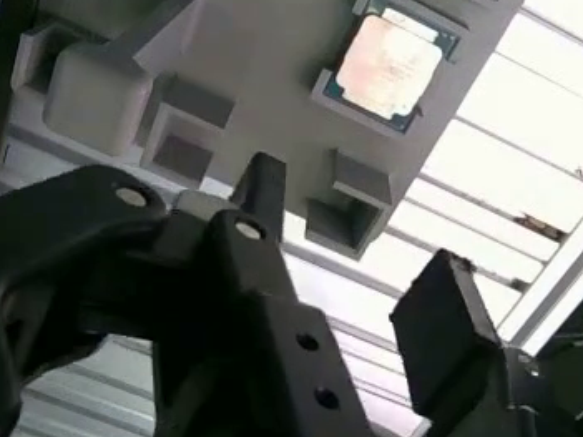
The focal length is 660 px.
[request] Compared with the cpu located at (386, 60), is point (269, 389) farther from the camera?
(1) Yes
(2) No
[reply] 2
